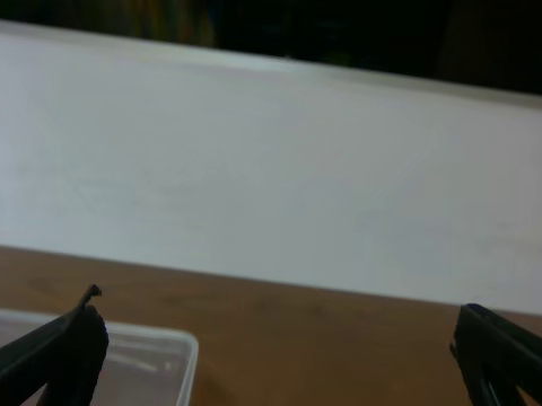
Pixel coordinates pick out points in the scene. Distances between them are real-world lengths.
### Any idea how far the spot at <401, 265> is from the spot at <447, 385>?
22.9 cm

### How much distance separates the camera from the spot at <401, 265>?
64.5 cm

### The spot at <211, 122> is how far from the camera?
58.6 cm

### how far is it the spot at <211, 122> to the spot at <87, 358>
52.8 cm

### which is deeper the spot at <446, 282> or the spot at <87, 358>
the spot at <446, 282>

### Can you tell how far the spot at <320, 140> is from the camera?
59.3 cm

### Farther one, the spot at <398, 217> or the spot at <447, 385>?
the spot at <398, 217>

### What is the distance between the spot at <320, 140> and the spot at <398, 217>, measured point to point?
18.9 cm

